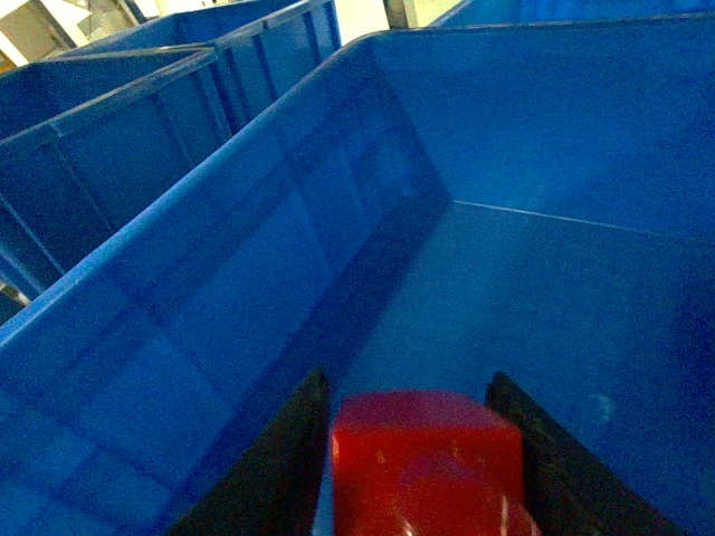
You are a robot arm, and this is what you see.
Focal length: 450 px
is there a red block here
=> yes
